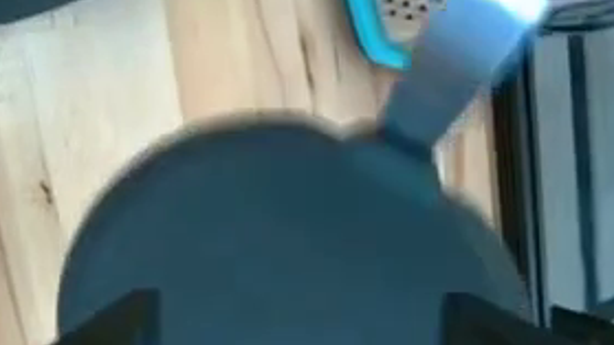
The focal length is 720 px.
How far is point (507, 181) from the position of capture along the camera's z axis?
0.491 metres

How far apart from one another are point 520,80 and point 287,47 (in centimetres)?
17.0

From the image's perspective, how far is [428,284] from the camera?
0.140 meters

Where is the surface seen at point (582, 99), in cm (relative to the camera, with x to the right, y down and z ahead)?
(74.3, -19.6, 204.4)

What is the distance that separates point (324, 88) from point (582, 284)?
190.5 centimetres

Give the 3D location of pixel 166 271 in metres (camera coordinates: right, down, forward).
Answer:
(-0.027, 0.019, 0.135)

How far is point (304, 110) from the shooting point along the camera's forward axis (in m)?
0.391

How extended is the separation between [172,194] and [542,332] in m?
0.073

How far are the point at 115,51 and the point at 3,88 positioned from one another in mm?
54

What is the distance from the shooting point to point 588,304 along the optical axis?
212.6 cm

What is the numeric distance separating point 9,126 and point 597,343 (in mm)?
434

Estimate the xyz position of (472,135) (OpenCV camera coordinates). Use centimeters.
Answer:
(10.4, -2.4, 47.4)

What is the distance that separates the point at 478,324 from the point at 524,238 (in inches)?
16.60

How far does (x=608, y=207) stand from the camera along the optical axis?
2154mm

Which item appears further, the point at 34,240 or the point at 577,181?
the point at 577,181

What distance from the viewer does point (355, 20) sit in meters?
0.388

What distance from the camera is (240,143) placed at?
0.137 meters

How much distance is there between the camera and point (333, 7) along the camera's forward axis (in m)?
0.399

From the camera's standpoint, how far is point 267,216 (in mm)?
138
